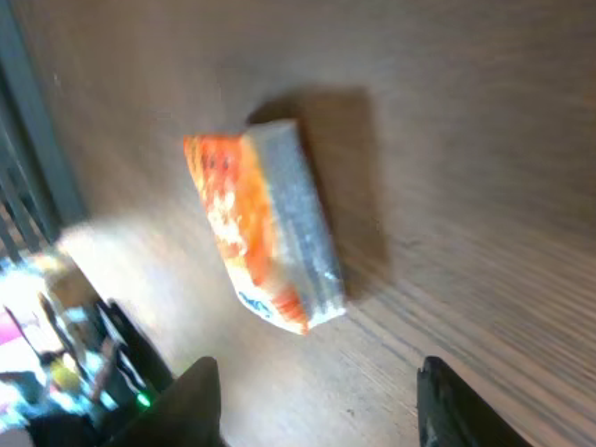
what depth is the spot at pixel (555, 18) at
Answer in mm. Leave out the unit.
85
how far the spot at pixel (385, 300) from the spot at pixel (577, 95)
Answer in mm. Leave out the unit.
93
Measure the spot at pixel (473, 396) to the spot at pixel (371, 433), straight line. Answer in mm. Leave out the unit.
147
The spot at pixel (371, 433) or the spot at pixel (473, 396), farther from camera?
spot at pixel (371, 433)
Estimate the camera's range to the spot at pixel (356, 417). Answer in mm. Leave out the unit.
210
